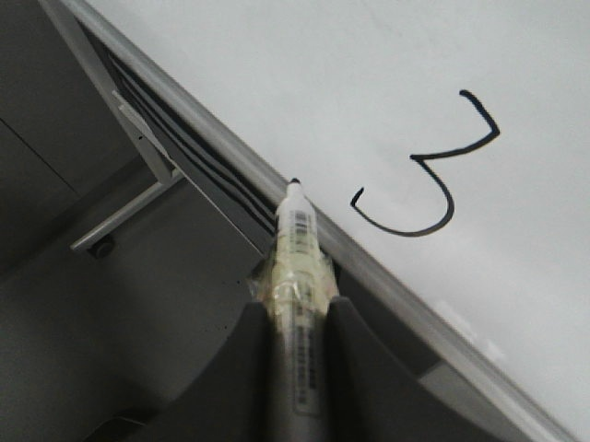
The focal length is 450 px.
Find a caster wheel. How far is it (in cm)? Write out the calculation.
Pixel: (101, 249)
Edges: (93, 255), (113, 240)
Apparent size = sqrt((113 - 93)^2 + (255 - 240)^2) = 25 px
Physical size ≈ 6.3 cm
Depth = focal length * physical size / apparent size = 450 * 6.3 / 25 = 113.4 cm
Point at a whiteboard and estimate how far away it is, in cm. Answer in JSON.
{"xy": [336, 89], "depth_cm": 24.5}
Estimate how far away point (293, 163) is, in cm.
28.3
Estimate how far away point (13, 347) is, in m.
1.101
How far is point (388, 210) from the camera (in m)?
0.246
